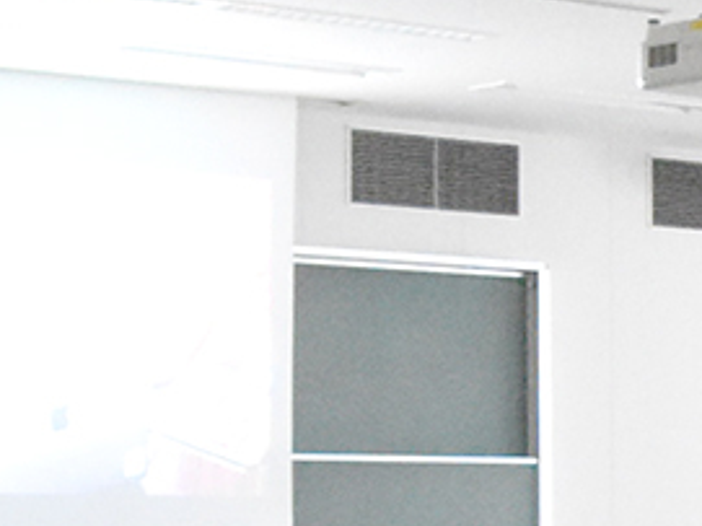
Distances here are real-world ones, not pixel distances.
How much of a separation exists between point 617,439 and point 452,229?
1435 mm

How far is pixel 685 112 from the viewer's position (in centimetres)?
1065

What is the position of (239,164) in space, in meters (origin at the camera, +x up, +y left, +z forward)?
(0.42, 0.47, 9.83)

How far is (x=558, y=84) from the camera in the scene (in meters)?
9.82

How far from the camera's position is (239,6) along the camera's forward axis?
810cm

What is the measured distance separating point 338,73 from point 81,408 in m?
1.72

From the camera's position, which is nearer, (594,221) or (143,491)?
(143,491)

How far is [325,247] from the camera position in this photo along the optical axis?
33.9ft

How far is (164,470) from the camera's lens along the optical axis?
9611 mm

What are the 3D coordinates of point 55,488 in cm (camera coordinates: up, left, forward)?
(-92, 120, 932)

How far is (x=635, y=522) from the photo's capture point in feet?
37.6

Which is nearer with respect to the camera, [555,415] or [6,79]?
[6,79]

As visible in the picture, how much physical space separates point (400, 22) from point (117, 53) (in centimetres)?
117

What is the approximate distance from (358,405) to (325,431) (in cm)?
23

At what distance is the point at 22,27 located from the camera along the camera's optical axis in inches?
331

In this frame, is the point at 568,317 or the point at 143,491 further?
the point at 568,317

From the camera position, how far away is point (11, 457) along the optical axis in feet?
30.2

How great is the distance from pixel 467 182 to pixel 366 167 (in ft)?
2.01

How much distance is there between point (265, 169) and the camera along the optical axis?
9906 millimetres

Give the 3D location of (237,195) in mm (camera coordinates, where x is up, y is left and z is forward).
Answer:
(287, 485, 9821)

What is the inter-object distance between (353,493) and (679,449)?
2.04 metres
